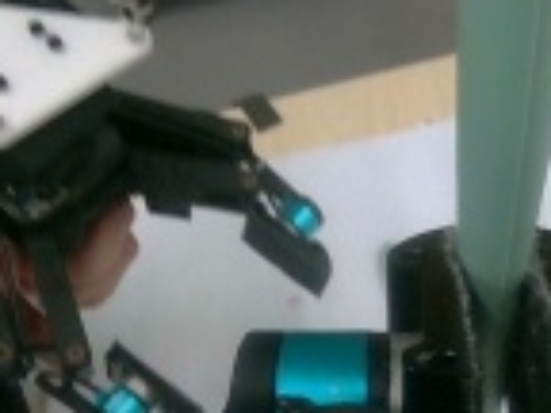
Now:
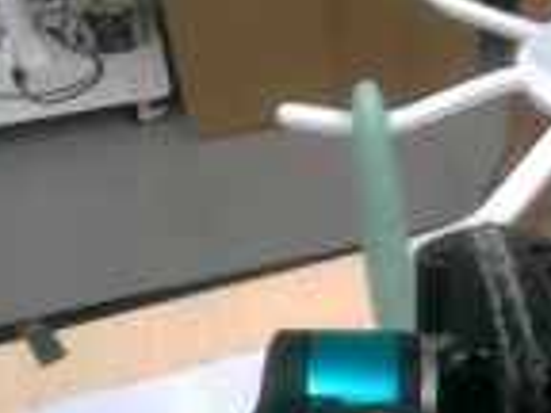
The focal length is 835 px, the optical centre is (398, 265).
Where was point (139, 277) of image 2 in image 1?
hidden
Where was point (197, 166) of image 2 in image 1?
[406, 15]
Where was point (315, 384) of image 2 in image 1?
on the gripper
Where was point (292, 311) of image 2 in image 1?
hidden
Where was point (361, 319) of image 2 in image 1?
out of view
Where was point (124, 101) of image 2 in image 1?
out of view
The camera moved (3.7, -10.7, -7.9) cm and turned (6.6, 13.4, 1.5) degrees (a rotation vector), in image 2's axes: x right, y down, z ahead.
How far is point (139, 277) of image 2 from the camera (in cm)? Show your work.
Match in image 1: hidden, so can't triangulate
Depth ≈ 164.6 cm
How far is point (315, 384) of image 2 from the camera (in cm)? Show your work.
Match in image 1: it moves with the camera, so can't triangulate
Depth ≈ 8.6 cm
